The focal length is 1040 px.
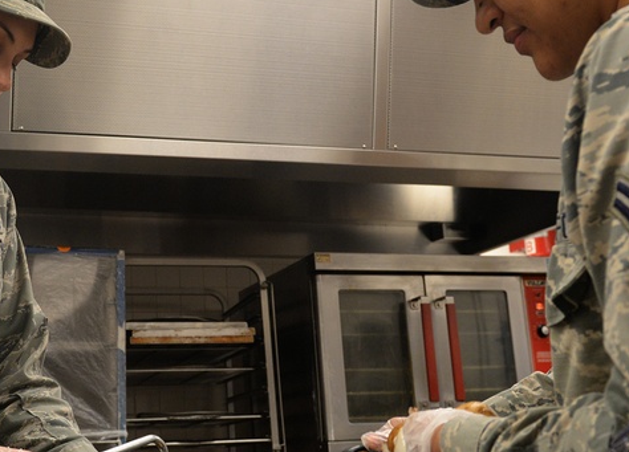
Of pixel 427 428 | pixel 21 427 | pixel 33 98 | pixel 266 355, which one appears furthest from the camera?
pixel 266 355

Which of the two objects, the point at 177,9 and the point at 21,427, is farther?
the point at 177,9

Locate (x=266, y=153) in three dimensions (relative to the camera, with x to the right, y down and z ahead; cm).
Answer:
(-14, -21, 294)

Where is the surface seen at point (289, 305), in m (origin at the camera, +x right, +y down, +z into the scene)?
(-0.08, 0.25, 3.36)

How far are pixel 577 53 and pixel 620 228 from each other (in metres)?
0.35

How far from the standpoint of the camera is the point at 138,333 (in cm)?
306

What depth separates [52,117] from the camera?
275 cm

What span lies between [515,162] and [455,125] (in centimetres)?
22

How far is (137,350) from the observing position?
3190 mm

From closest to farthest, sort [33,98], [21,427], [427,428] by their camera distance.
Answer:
[427,428]
[21,427]
[33,98]

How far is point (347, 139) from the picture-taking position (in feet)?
10.0

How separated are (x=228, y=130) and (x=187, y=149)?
13cm

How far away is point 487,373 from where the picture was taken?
3426 mm

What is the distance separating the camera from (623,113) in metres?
0.78

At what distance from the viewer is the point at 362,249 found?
3.70 metres

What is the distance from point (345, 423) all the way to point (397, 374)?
27cm

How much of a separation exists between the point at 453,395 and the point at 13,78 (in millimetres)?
1623

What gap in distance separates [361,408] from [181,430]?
1.91ft

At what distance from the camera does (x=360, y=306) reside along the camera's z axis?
328cm

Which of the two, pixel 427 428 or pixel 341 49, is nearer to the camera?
pixel 427 428

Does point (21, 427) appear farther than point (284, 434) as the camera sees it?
No

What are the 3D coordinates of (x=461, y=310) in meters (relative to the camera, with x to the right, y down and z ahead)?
(0.48, 0.27, 3.43)

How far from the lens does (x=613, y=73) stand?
80 centimetres
